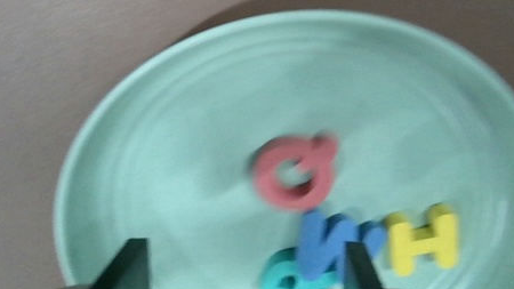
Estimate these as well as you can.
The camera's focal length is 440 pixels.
Along the horizontal axis of the image, is the mint green plate @ (432, 129) left or right of the red Q-shaped letter?
Answer: right
Is the red Q-shaped letter narrower than 2 cm or not?
Answer: no
